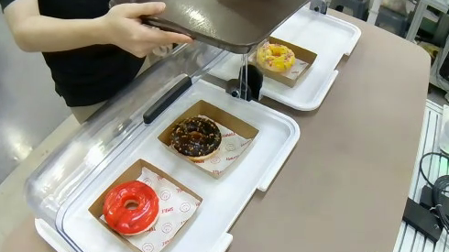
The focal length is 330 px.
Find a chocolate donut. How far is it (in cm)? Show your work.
Pixel: (195, 137)
Edges: (169, 143), (220, 131)
Size in the image = √((220 − 169)² + (143 − 131)²) = 52 px
Real size ≈ 9.6 cm
Depth = focal length × real size ÷ size in the image = 330 × 9.6 ÷ 52 = 60.9 cm
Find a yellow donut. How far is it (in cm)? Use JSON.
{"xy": [276, 57], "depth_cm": 76.6}
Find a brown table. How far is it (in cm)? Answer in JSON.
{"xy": [321, 224], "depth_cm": 55.1}
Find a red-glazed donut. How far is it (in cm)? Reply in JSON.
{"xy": [130, 206], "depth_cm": 50.8}
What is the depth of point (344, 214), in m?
0.57
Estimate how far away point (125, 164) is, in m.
0.58
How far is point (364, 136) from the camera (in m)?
0.68
